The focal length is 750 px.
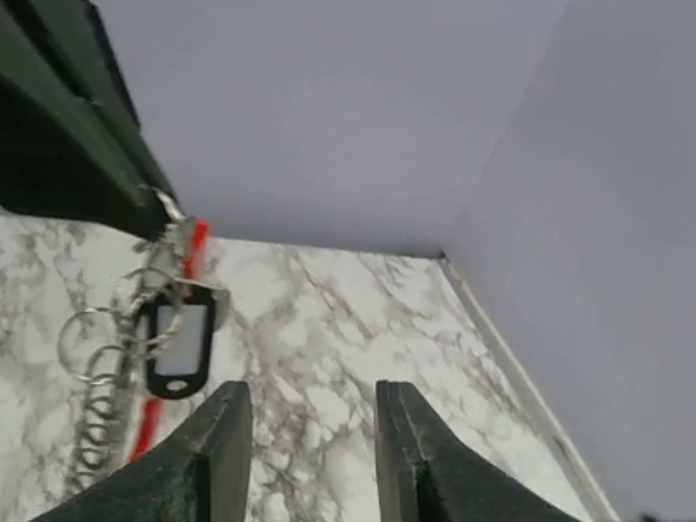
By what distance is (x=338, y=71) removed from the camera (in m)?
0.867

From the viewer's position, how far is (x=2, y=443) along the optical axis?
0.578m

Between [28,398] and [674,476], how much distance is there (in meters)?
0.596

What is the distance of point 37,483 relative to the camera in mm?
561

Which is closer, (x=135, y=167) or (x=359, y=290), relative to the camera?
(x=135, y=167)

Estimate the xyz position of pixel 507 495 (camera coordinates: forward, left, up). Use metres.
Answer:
(0.086, -0.019, -0.028)

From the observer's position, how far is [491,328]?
956mm

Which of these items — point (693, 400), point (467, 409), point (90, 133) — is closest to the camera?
point (90, 133)

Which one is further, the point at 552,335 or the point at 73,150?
the point at 552,335

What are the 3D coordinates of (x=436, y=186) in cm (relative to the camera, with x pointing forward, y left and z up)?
(102.2, -12.0, 9.9)

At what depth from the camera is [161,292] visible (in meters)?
0.224

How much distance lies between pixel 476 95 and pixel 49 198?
77.3 cm

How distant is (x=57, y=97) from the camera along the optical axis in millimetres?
212

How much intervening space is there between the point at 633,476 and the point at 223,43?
24.45 inches

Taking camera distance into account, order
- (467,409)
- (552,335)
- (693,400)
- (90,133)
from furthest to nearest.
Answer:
(552,335), (467,409), (693,400), (90,133)

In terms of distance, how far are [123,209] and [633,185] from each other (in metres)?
0.678

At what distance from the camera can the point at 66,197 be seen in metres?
0.239

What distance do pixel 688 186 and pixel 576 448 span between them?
0.308 metres

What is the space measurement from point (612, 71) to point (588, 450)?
1.363 ft

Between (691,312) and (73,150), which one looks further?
(691,312)

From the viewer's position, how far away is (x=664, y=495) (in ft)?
2.339

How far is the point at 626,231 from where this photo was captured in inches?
30.89

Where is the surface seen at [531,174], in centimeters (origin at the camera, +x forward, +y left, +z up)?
(93.2, -22.7, 10.6)
